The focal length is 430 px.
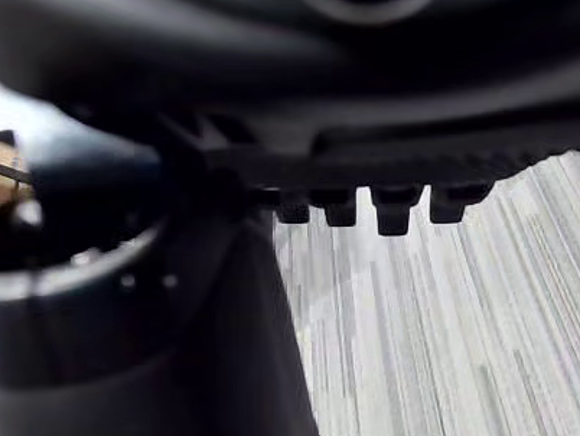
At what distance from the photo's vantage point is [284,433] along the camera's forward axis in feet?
0.226

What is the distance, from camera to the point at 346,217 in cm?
13.4

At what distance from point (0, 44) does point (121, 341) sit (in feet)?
0.125

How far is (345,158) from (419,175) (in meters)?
0.015

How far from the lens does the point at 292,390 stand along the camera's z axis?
0.239 feet

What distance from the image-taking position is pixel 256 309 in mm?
65

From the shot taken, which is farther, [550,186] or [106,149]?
[550,186]

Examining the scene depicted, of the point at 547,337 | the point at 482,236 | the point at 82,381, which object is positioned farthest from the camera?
the point at 482,236

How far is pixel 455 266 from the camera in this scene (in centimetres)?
80.6

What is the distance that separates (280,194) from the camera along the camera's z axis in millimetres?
96

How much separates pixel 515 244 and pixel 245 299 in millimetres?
762

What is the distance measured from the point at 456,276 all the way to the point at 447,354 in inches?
5.74

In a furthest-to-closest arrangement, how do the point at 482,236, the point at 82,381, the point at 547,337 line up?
the point at 482,236 → the point at 547,337 → the point at 82,381

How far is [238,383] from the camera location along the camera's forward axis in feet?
0.199

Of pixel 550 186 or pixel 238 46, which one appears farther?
pixel 550 186

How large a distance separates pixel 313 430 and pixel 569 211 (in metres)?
0.724

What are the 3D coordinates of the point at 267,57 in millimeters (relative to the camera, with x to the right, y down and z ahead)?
(-2, -18, 53)

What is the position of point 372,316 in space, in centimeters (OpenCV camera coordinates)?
(18.2, 21.8, 93.6)

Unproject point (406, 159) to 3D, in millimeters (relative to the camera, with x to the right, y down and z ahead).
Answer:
(17, -9, 65)

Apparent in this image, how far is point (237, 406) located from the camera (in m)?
0.060

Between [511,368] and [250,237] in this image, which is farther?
[511,368]

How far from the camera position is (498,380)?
66.8 cm

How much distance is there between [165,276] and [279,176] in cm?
2.7
